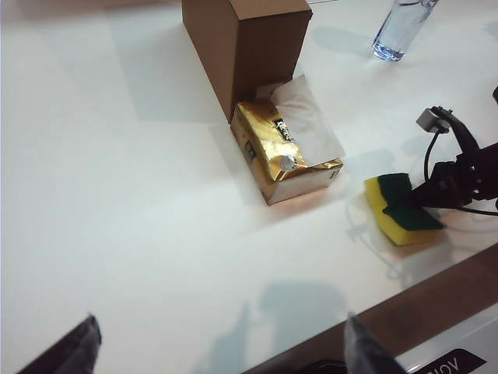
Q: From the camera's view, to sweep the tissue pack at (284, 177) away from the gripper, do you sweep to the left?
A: no
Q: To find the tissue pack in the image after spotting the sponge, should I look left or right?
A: left
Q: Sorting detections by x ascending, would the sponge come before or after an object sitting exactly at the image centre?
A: after
